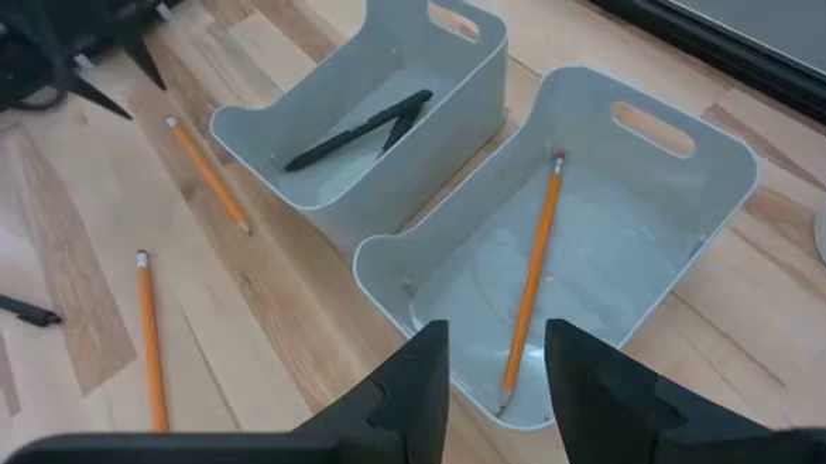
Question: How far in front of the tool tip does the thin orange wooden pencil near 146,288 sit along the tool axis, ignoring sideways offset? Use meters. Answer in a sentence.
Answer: The fingertips would come level with the thin orange wooden pencil near 146,288 after a forward move of 0.235 m.

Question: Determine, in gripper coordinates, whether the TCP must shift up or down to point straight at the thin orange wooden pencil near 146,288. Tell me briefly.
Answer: Shift down.

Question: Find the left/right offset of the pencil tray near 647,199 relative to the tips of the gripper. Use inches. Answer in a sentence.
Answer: Compared with the fingertips, the pencil tray near 647,199 sits off to the side by 4.9 in right.

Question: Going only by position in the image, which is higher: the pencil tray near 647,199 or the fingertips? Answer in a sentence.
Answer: In the image, the pencil tray near 647,199 appears higher than the fingertips.

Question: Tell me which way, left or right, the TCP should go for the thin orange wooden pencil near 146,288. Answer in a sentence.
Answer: The lateral correction needed for the thin orange wooden pencil near 146,288 is to the left.

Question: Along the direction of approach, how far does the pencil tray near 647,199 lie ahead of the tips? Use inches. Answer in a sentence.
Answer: Moving straight along its axis, the tool tip reaches the level of the pencil tray near 647,199 after 8.5 in.

